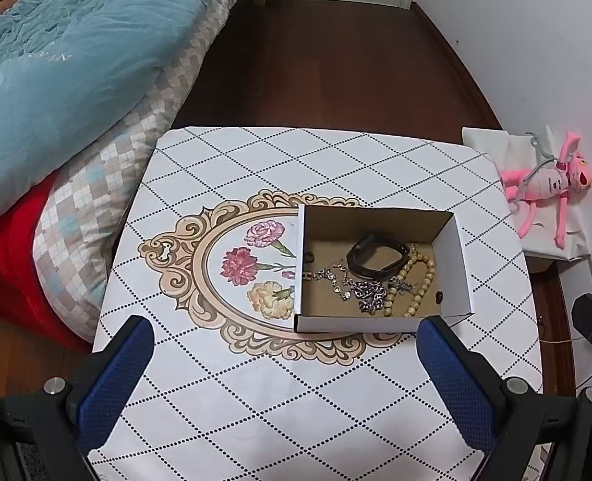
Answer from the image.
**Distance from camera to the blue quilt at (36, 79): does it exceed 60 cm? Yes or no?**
No.

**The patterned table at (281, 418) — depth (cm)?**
Close to 29.1 cm.

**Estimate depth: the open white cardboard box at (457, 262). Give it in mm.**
Close to 314 mm.

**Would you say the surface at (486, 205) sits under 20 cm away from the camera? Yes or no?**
No.

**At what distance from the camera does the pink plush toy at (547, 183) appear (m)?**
Approximately 0.668 m.

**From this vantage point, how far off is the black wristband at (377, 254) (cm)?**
The black wristband at (377, 254) sits about 37.7 cm away.

